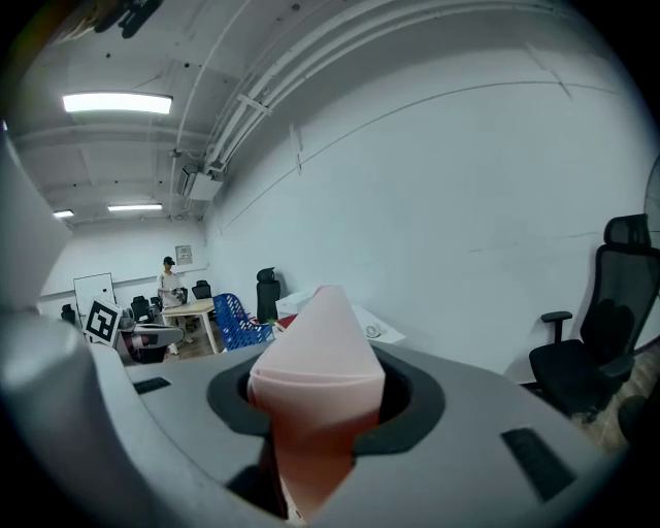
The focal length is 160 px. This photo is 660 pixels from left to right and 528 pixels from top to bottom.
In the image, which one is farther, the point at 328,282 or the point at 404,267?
the point at 328,282

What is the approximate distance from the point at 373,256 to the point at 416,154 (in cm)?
78.7

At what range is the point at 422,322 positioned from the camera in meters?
0.96

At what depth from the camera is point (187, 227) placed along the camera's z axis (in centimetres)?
371.9

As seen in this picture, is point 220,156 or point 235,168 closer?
point 220,156

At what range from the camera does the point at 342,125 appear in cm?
113.5

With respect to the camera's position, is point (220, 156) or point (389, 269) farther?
point (220, 156)

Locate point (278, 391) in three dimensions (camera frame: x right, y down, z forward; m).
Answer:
(-0.025, 0.068, 0.065)

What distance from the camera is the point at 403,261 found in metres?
1.01

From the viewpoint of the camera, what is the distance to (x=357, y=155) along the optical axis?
1.10m

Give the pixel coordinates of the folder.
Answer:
[319, 382]

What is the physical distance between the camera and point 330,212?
1.32m

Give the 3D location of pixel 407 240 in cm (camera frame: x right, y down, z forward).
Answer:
(54.2, -13.7, 97.8)

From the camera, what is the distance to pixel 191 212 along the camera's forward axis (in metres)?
3.58

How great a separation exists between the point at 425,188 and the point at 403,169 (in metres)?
0.20

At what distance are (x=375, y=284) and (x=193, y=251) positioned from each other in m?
5.22

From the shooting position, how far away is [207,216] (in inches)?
146.25

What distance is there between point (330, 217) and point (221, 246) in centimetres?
304.8
